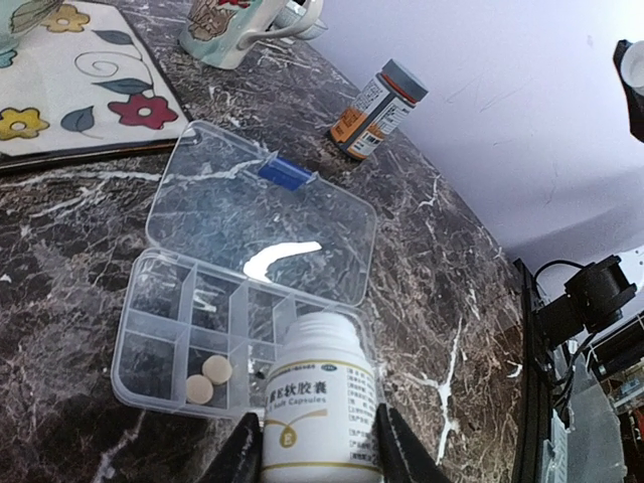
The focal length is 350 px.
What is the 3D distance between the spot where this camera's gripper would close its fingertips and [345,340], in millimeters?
27

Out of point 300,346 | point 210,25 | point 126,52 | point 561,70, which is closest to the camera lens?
point 300,346

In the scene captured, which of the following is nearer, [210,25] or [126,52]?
[126,52]

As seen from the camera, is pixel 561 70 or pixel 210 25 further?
pixel 561 70

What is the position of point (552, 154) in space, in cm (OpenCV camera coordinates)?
(43.9, -16.2, 51.4)

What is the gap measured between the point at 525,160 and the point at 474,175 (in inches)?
4.21

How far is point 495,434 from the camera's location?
230mm

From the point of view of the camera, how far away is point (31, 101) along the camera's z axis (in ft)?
0.46

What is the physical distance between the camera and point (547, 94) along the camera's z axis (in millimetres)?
482

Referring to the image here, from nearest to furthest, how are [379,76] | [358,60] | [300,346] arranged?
[300,346]
[379,76]
[358,60]

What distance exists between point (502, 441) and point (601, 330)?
0.806ft

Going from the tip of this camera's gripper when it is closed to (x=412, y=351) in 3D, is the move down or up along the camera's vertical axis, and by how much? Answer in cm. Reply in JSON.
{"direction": "down", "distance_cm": 2.3}

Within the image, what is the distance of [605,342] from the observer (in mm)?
540

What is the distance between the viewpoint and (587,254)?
1.744 ft

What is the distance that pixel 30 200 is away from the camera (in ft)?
0.41

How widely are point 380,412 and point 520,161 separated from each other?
624 mm

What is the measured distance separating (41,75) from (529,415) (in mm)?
504

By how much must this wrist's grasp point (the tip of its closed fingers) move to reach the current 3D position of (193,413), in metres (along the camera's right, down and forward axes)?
(-0.047, 0.009, 0.020)

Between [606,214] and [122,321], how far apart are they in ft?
2.41

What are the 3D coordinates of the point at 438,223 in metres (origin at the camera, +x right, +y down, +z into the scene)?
(0.154, -0.024, 0.408)

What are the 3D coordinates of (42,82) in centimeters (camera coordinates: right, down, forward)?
(-16.7, -9.9, 15.1)

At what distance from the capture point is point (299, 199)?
0.839 feet

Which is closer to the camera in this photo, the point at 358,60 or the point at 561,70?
the point at 561,70

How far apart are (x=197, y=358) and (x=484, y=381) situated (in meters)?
0.25

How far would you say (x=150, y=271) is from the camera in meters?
0.14

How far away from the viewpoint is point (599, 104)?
435 mm

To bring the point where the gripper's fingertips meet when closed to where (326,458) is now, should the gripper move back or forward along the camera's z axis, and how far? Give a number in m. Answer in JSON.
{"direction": "back", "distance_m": 0.024}
